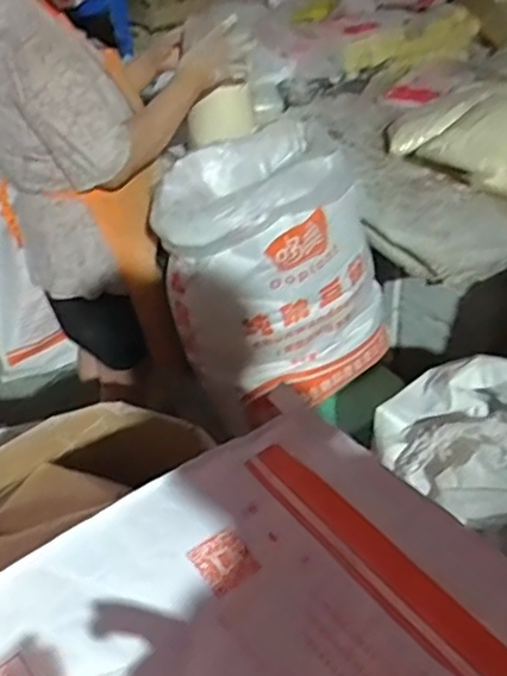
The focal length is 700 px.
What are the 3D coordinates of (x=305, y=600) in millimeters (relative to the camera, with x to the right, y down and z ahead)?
(45, 232, 622)

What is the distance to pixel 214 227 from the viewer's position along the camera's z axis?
1.182 metres

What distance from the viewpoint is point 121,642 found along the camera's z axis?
590mm

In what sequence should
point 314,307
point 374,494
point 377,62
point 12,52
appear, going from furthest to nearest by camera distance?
point 377,62 → point 314,307 → point 12,52 → point 374,494

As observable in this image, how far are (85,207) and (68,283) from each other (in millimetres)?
163

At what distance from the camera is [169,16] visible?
8.035ft

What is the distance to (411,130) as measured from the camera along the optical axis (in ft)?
5.634

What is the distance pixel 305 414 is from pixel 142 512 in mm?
219

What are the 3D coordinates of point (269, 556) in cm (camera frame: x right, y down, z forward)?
(1.4, 20.3, 65.3)

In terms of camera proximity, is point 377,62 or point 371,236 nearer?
point 371,236

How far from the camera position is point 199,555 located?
0.644m

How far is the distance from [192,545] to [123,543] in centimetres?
6.4

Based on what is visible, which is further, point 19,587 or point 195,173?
point 195,173

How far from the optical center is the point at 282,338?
136.0cm

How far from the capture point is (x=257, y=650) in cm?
58.9

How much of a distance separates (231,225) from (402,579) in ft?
2.314

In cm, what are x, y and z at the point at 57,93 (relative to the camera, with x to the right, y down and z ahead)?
(-33.0, -41.2, 116.4)

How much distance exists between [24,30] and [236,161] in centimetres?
45.9

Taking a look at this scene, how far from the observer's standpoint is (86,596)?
61.2cm

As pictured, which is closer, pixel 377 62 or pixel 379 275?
pixel 379 275

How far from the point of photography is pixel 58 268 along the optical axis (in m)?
1.399

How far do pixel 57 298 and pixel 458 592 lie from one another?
41.72 inches

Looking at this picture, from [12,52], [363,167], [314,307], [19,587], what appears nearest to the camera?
[19,587]
